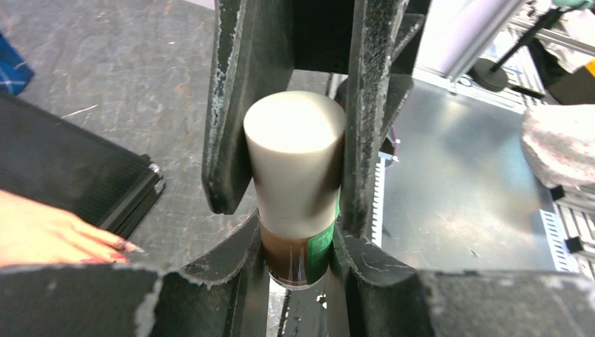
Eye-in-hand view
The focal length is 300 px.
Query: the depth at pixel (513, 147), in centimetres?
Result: About 68.5 cm.
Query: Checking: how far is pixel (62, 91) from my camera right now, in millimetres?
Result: About 489 mm.
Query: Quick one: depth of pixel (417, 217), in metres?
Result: About 0.524 m.
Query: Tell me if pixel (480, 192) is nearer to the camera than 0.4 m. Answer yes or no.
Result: No.
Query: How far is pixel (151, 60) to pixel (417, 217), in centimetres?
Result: About 56.6 cm.
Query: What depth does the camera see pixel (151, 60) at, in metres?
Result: About 0.569 m.
